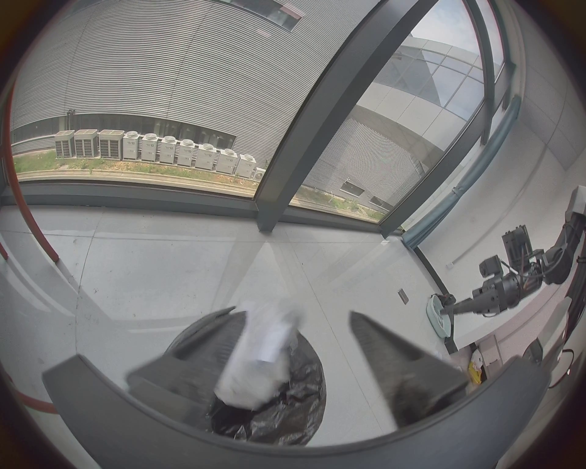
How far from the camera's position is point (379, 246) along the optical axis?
4.365ft

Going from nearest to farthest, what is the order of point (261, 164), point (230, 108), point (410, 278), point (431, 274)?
point (230, 108) < point (261, 164) < point (410, 278) < point (431, 274)

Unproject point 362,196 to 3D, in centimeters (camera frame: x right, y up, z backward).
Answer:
(49.1, 27.7, -105.6)

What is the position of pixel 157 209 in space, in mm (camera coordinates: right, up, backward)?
(-499, 95, -467)

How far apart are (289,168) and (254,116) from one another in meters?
0.220

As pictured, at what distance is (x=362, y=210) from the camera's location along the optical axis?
3.969 ft

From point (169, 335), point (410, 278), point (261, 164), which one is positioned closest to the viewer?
point (169, 335)

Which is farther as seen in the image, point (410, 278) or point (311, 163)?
point (410, 278)

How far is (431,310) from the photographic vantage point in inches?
38.94

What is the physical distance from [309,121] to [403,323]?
3.836 feet

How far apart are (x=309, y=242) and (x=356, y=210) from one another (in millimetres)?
585

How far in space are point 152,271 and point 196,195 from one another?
33.1 cm

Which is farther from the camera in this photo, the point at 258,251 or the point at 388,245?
the point at 388,245

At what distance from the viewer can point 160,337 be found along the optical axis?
10.74 inches

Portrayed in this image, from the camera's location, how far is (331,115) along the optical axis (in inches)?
15.59

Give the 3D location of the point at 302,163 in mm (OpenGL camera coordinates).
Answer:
(33, 242, -511)

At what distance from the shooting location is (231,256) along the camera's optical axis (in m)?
0.540

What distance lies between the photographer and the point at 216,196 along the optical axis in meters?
0.610

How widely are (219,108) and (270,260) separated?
0.565 meters

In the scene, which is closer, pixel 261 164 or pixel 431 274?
pixel 261 164

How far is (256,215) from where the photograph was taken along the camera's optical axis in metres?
0.704

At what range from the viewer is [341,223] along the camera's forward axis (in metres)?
1.085

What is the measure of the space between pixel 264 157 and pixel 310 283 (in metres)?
0.549
